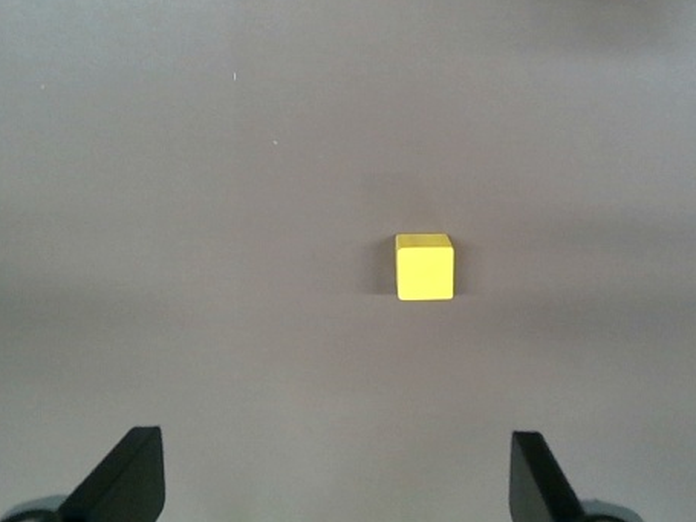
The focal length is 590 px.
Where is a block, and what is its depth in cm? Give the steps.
Pixel: (424, 254)
Endpoints: (424, 234), (424, 299)
Span in pixels = 299 - 234 = 65 px
Actual span ≈ 6.0 cm
Depth = focal length · actual span / span in pixels = 590 · 6.0 / 65 = 54.5 cm
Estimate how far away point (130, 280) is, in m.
0.578
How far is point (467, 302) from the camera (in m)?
0.589
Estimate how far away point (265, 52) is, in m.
0.523
